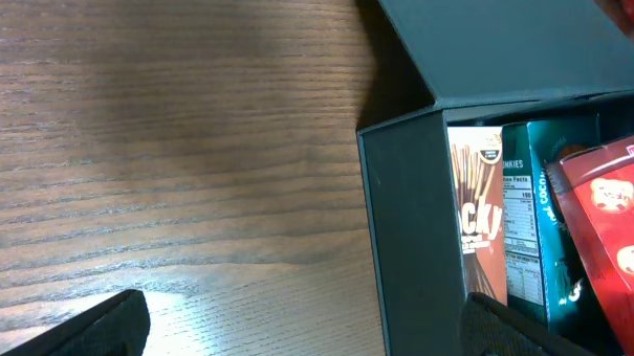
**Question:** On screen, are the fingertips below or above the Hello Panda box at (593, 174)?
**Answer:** The fingertips appear below the Hello Panda box at (593, 174) in the image.

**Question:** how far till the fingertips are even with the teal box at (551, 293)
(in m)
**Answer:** Projected onto the approach axis, the distance from the fingertips to the teal box at (551, 293) comes to 0.113 metres.

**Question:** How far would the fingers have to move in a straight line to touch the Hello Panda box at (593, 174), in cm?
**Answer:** From the end effector fingertips to the Hello Panda box at (593, 174) it is 23.0 centimetres.

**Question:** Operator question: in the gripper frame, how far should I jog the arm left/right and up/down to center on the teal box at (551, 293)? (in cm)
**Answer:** To line the gripper up with the teal box at (551, 293) in its own frame, it should move 17.9 centimetres to the right and 10.1 centimetres down.

